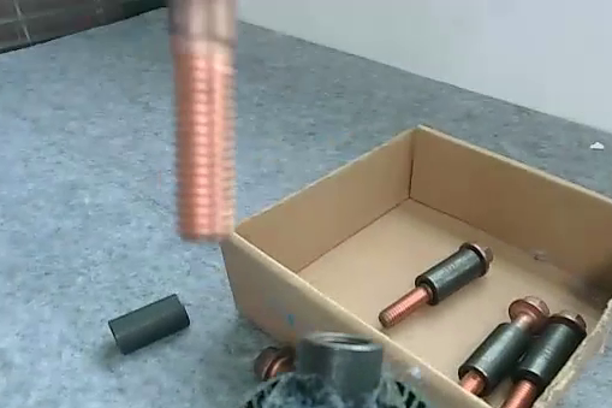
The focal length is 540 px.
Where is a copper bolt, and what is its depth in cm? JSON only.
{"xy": [408, 303], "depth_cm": 27.1}
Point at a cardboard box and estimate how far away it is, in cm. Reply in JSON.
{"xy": [325, 258], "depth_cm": 31.2}
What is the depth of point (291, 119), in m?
0.449
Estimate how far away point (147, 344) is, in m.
0.262
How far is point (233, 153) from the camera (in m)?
0.408
